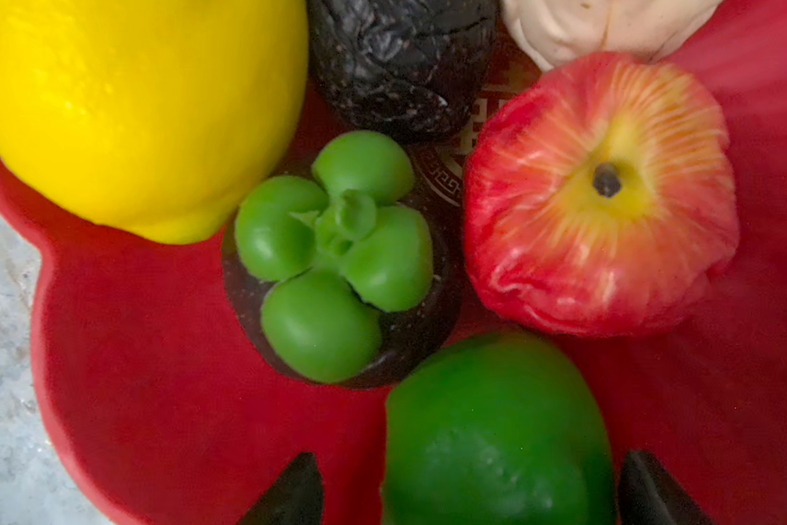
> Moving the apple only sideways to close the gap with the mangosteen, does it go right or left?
left
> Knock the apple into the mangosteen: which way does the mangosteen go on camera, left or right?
left
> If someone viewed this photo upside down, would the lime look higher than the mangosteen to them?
yes
